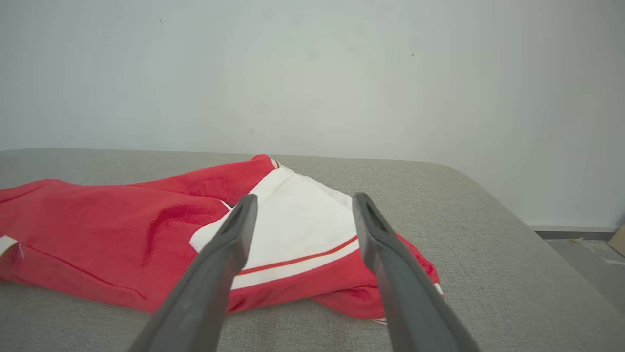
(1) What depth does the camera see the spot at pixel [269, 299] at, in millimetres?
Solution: 187
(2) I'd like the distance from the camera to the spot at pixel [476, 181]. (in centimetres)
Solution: 68.4
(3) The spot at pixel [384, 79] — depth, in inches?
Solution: 21.9
